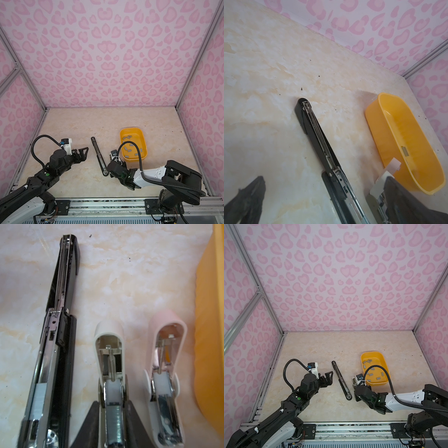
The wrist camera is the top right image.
Operator: Tell me the distance between the camera and the long black stapler at [317, 131]. (Unit: mm)
Robot: 234mm
Operator: Can you measure pixel [381, 189] to the long black stapler at [317, 131] (mm)?
Robot: 149mm
Operator: Depth of the yellow tub at [401, 136] from the viewer (mm)?
Robot: 450mm
Operator: need distance the yellow tub at [401, 136] to pixel [439, 49]
(Unit: mm)
Robot: 565mm
Operator: Which is the far one, pixel [381, 189] or pixel [431, 42]?
Robot: pixel [431, 42]
